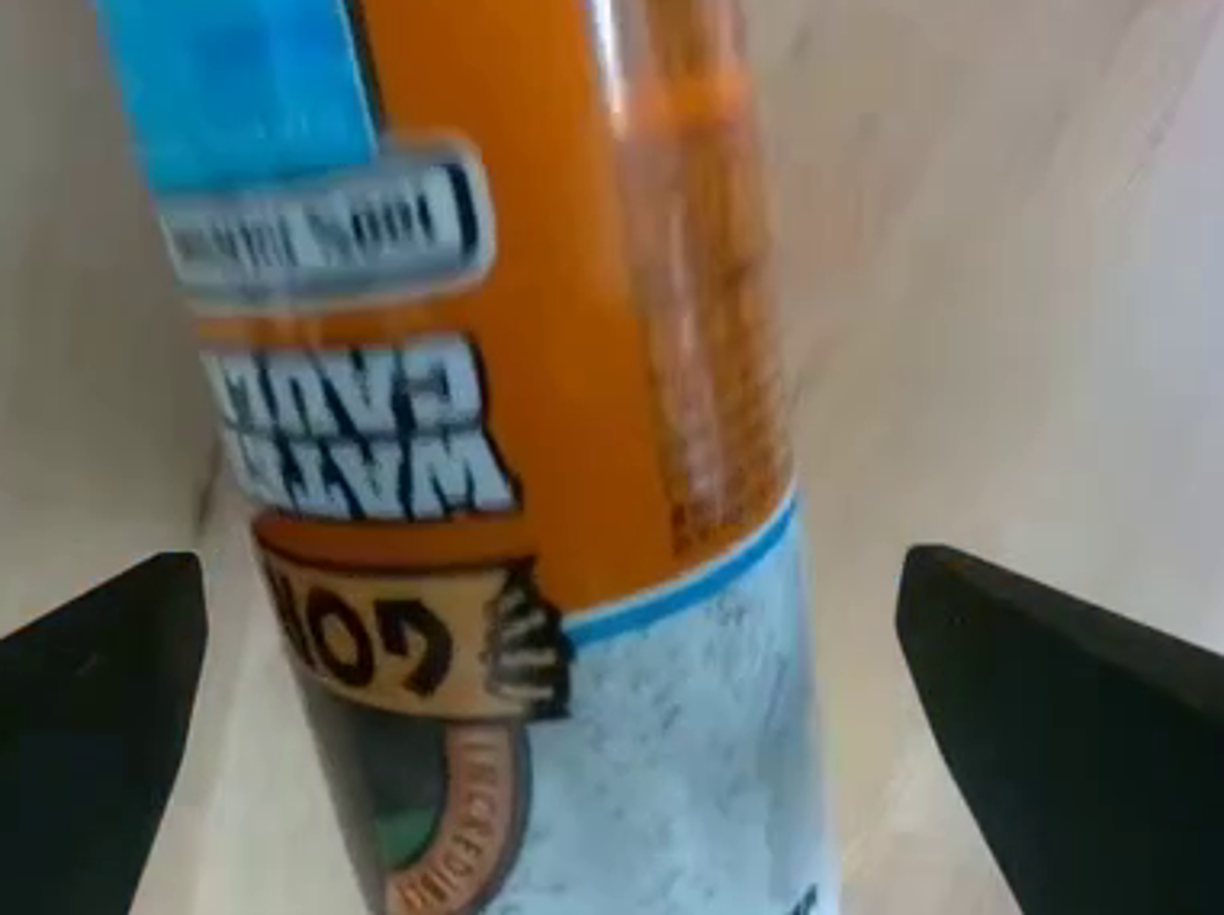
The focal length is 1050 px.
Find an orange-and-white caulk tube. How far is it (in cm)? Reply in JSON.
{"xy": [428, 59], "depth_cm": 6.1}
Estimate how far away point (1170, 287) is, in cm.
12.3
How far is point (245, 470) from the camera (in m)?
0.078
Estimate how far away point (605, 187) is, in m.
0.065
